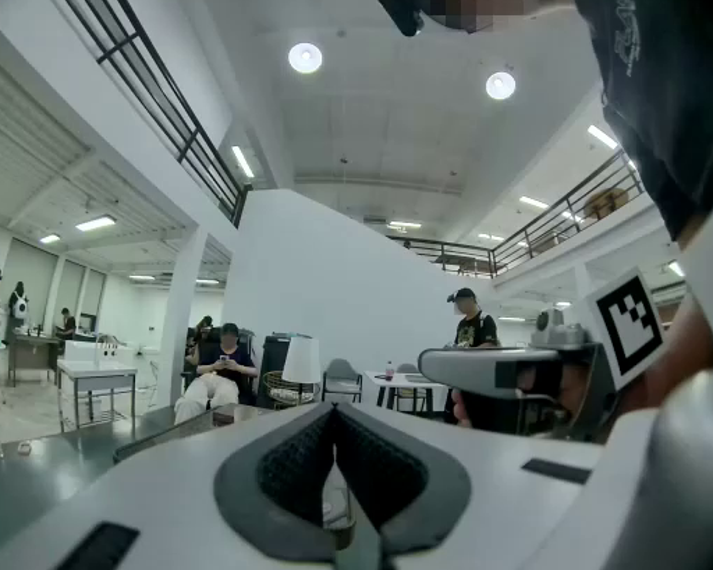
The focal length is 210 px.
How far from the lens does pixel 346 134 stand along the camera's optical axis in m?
4.909

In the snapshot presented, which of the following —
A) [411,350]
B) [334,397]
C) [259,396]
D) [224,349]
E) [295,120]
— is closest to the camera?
[224,349]

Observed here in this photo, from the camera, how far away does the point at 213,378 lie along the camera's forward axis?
1399 millimetres

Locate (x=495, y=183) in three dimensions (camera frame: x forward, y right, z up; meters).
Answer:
(4.893, 3.667, 2.686)

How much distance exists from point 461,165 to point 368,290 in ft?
17.104

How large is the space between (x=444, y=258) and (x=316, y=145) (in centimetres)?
457.4

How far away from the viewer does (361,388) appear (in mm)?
2539

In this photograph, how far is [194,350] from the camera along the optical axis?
2337 mm

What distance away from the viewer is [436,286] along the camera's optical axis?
3404 mm

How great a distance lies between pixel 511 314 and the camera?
6.759 meters

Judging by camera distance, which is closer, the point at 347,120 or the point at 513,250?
the point at 347,120

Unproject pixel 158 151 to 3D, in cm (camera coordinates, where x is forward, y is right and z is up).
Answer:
(137.7, -190.9, 140.9)

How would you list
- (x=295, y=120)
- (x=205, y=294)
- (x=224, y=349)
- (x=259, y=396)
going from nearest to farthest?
(x=224, y=349) → (x=259, y=396) → (x=295, y=120) → (x=205, y=294)

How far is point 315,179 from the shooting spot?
21.206ft

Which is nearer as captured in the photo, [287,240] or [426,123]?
[287,240]

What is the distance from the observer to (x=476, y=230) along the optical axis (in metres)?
7.586

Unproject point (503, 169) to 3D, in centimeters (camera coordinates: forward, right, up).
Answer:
(440.6, 362.6, 284.1)

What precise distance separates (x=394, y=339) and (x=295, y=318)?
1.518m

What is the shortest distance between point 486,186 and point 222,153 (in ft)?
23.298

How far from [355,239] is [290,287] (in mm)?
1327

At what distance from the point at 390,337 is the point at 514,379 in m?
3.088

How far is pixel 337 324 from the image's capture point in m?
3.049
